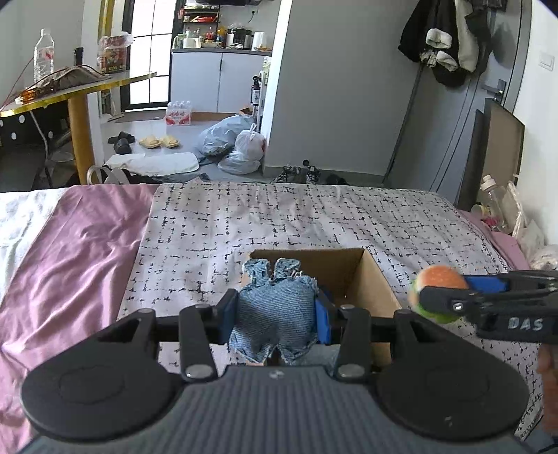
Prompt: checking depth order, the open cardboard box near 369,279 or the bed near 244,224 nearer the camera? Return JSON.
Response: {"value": "open cardboard box"}

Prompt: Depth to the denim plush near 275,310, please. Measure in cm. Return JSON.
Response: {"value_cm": 13}

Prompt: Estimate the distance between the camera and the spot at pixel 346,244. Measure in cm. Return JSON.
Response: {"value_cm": 50}

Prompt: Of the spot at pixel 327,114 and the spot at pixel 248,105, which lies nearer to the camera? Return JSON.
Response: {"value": "spot at pixel 327,114"}

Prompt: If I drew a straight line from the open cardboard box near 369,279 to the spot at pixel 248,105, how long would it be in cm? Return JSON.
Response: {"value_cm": 252}

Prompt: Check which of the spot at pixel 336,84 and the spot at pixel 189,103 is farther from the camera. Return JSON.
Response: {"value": "spot at pixel 189,103"}

